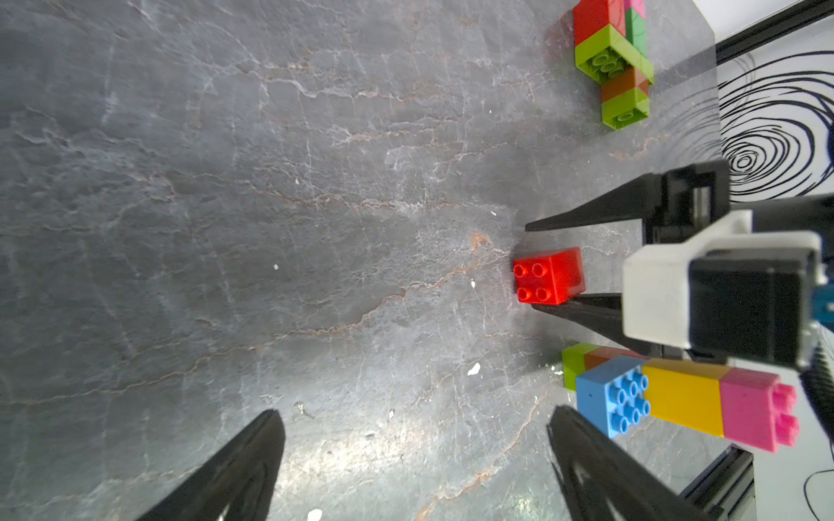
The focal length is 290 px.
### Does a forward move of 300 millimetres leave the gripper's fingertips short of the red lego brick at (548, 274)?
nope

### From the camera's view, to reach the red lego brick at (548, 274), which way must the yellow brick at (684, 391) travel horizontally?
left

### Name the horizontal direction in the image that the blue brick at (612, 386) should be moved to align with the gripper.
left

### Is 30 millimetres of forward travel enough to carry the fingertips beyond the point where they line up with the yellow brick at (684, 391)?
nope

### Does 50 millimetres of forward motion overshoot the blue brick at (612, 386), in terms of where the gripper's fingertips end up?
nope

